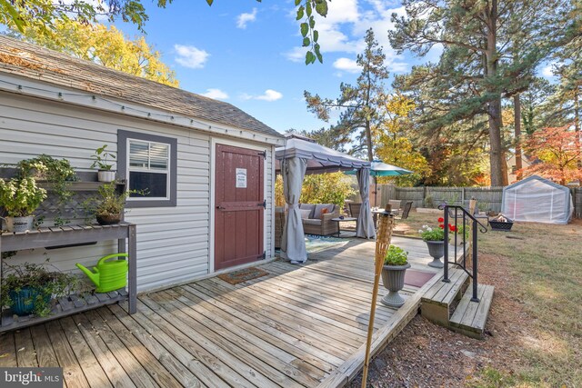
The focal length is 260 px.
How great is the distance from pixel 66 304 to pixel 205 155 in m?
2.35

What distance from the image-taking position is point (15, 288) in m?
2.26

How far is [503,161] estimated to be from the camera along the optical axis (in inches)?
516

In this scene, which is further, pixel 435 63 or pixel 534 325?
pixel 435 63

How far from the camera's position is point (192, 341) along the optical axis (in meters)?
2.25

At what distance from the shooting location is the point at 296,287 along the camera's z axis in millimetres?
3533

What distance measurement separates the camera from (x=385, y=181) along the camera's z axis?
17406 mm

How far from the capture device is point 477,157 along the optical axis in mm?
16906

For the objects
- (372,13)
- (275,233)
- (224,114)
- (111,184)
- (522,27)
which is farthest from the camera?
(522,27)

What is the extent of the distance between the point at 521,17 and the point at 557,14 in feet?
3.57

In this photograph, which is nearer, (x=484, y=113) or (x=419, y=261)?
(x=419, y=261)

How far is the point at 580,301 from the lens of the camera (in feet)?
11.1

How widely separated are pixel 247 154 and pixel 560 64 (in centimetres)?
1606

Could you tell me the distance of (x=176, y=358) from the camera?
2.02m

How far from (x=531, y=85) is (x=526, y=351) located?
45.5ft

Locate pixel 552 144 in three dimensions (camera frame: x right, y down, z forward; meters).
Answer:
(11.59, -2.18, 11.48)

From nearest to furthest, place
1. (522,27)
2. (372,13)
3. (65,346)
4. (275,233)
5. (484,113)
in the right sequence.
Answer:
(65,346), (275,233), (372,13), (522,27), (484,113)

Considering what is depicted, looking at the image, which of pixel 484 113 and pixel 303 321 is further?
pixel 484 113

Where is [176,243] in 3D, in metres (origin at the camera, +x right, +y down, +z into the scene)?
(-1.61, 0.70, 3.65)

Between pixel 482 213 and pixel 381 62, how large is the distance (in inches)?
392

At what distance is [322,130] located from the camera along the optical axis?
58.3ft

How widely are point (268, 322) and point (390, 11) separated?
587 inches

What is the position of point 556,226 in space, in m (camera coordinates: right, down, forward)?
(9.54, 1.17, 9.29)
